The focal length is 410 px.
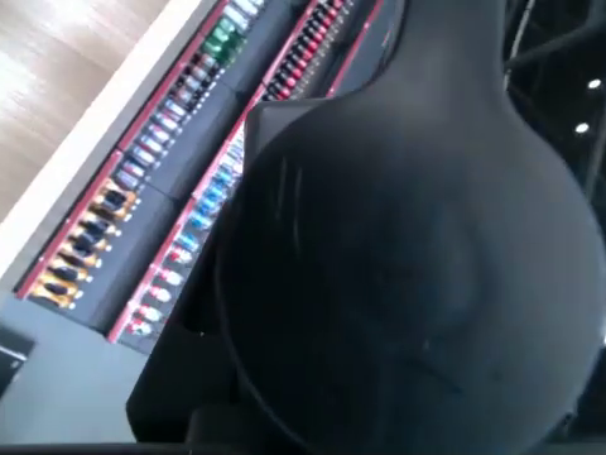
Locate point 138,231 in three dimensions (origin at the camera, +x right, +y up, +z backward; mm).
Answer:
(-920, -24, -2242)

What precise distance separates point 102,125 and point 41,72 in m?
0.20

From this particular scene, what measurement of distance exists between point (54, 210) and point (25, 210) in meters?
0.03

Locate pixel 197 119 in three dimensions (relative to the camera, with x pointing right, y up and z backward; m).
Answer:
(-0.637, 0.649, -2.438)

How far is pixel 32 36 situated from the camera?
0.53 m

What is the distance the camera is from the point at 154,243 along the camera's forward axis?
2247 mm

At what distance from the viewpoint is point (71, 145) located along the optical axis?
0.41m

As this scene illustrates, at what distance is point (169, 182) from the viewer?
234.3 centimetres

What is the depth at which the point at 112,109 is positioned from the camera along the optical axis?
434 mm

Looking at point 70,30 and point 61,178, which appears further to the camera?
point 70,30

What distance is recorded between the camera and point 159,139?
228.9 cm

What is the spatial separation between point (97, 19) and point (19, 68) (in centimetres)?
13.2

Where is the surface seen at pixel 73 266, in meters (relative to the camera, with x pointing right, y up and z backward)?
(-1.110, -0.186, -1.927)

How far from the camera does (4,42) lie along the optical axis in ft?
1.68

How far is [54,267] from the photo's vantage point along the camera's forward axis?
1846 millimetres

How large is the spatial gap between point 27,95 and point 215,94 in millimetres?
2074

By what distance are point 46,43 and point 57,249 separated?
158.1 cm

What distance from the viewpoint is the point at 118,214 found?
214.7 centimetres

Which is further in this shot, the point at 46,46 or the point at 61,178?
the point at 46,46
